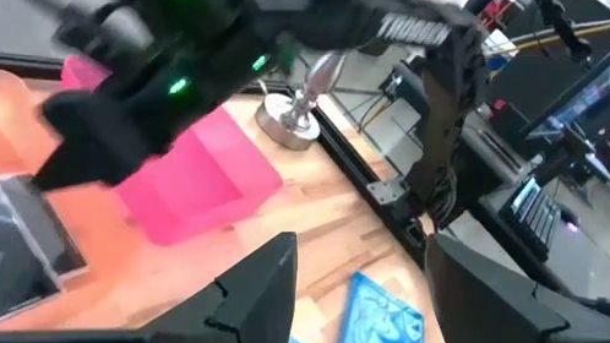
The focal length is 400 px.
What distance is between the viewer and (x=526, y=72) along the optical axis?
1100mm

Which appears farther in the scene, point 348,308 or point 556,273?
point 556,273

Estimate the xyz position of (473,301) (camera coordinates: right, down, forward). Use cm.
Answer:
(3.4, 2.6, 7.7)

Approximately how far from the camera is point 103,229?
16.79 inches

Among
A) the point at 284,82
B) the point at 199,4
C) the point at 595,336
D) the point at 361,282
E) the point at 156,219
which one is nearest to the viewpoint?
the point at 595,336

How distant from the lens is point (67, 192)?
0.427 metres

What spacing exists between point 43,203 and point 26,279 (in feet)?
0.276

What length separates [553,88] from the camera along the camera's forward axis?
3.395 feet

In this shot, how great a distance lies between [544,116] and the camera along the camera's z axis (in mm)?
832

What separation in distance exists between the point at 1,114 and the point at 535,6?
107.0 cm

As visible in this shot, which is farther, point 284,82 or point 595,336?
point 284,82

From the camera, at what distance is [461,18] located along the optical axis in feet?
1.359

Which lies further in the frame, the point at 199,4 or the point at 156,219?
the point at 156,219

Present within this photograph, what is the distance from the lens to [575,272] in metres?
0.909

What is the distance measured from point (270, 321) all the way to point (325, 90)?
2.149 feet

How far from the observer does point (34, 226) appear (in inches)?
15.10

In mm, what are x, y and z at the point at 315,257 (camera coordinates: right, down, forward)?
(16, 128, 587)

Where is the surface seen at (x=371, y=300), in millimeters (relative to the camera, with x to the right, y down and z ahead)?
(100, 193, 582)

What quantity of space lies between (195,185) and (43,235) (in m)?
0.197

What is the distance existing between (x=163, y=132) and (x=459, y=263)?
0.872ft

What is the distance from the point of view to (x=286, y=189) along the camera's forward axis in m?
0.654

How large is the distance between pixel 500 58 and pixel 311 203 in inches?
32.34

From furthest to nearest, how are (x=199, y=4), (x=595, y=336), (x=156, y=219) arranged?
1. (x=156, y=219)
2. (x=199, y=4)
3. (x=595, y=336)
